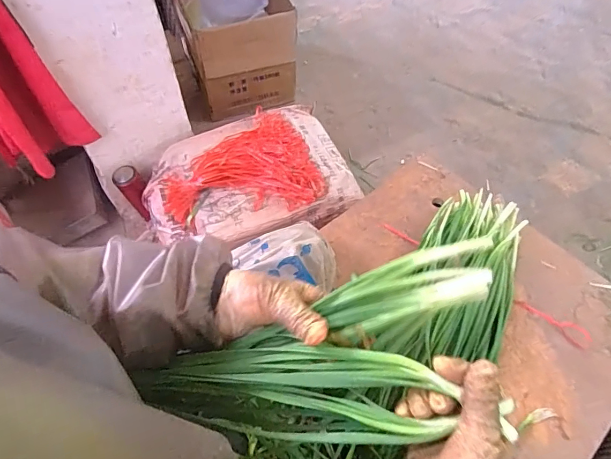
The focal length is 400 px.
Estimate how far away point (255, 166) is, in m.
0.971
